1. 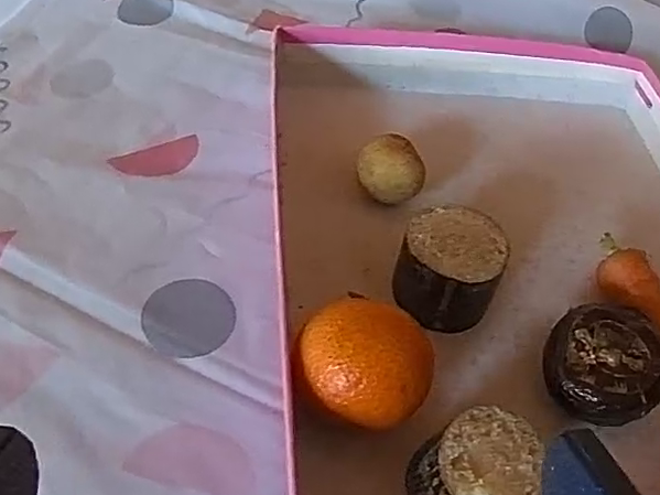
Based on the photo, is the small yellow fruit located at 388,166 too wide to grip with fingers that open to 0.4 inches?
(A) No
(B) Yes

(B) Yes

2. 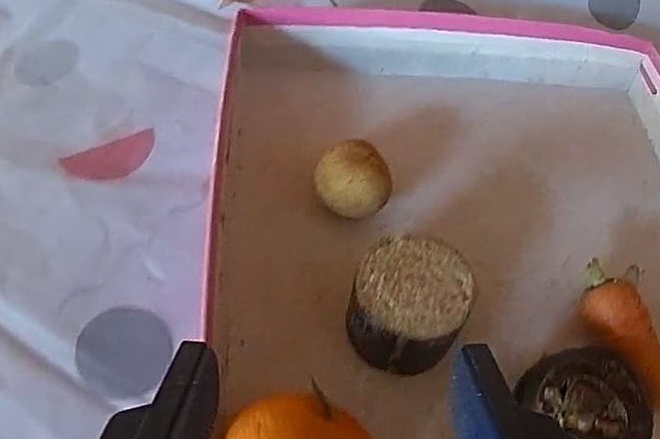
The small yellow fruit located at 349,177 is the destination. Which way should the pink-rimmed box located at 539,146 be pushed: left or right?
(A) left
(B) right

(A) left

